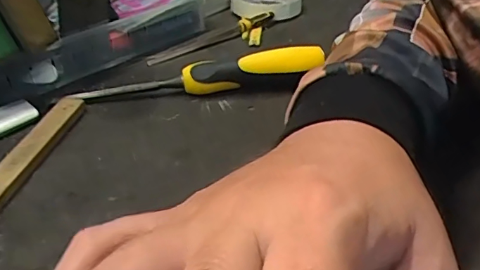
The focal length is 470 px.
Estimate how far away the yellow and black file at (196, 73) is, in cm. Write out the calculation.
Edges: (66, 96), (324, 60)
Actual size ≈ 22.6 cm
Size in pixels = sqrt((324 - 66)^2 + (96 - 60)^2) = 260 px
Distance from the camera = focal length * actual size / size in pixels = 470 * 22.6 / 260 = 40.9 cm
